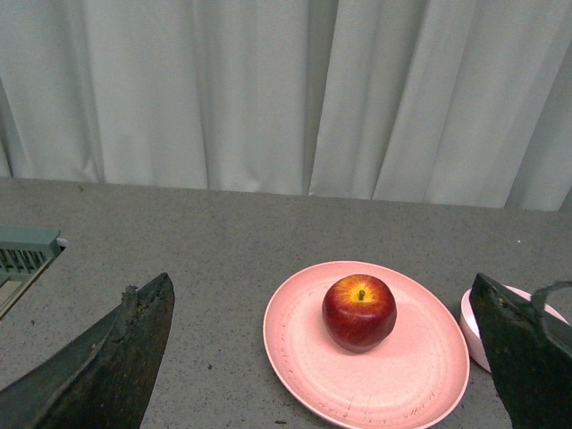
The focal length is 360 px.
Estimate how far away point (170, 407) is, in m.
0.35
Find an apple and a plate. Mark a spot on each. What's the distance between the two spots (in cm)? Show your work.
Apple: at (358, 304), depth ≈ 37.4 cm
Plate: at (404, 384), depth ≈ 37.3 cm
Offset across the image ≈ 9.8 cm
Depth offset = 37.4 - 37.3 = 0.1 cm
Total distance = √(offset across the image² + depth offset²) = √(9.8² + 0.1²) = 9.8 cm
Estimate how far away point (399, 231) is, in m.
0.63
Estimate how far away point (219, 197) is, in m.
0.69
